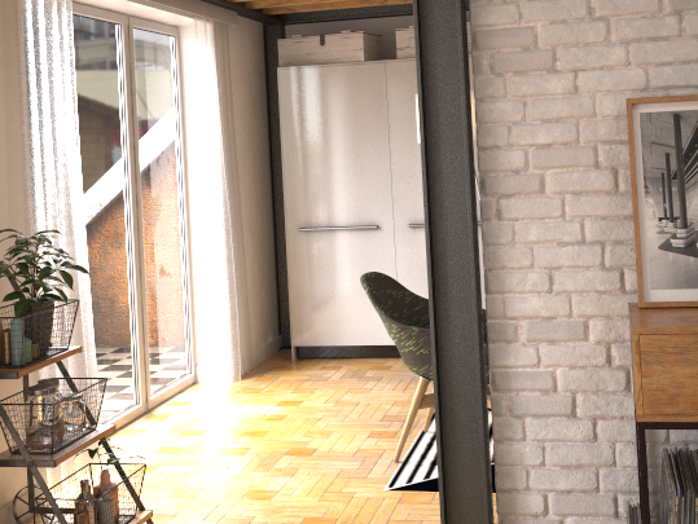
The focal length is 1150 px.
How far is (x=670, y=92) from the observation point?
3.23 m

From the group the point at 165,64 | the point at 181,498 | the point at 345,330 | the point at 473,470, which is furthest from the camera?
the point at 345,330

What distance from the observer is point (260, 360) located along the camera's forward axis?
7.92m

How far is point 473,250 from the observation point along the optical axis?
3.30 m

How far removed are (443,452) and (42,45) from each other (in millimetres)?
2574

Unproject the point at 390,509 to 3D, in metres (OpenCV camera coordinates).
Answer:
(0.16, 0.97, 4.69)

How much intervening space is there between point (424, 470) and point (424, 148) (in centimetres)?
227

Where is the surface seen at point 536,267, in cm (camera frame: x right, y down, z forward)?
(54, 1, 336)

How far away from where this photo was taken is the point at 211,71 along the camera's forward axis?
6.95 meters

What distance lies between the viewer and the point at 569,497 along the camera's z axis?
11.2 ft

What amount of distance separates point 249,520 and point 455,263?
69.2 inches

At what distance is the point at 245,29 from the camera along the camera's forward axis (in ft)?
25.5

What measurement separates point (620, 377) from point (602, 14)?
1036mm

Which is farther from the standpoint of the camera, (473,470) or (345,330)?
(345,330)

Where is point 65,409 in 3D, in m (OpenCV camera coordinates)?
(-1.05, 0.54, 4.34)

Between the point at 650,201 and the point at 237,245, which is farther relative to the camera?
the point at 237,245

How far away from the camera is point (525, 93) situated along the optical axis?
10.9 ft

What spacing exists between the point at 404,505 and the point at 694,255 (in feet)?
6.53

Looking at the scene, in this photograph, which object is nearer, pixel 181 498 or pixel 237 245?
pixel 181 498

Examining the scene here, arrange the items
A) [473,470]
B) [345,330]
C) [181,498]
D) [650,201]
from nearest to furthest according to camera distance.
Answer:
[650,201] → [473,470] → [181,498] → [345,330]

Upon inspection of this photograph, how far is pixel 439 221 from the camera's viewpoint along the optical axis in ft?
11.1

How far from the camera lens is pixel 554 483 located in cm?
342

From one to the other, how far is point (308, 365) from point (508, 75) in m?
4.65
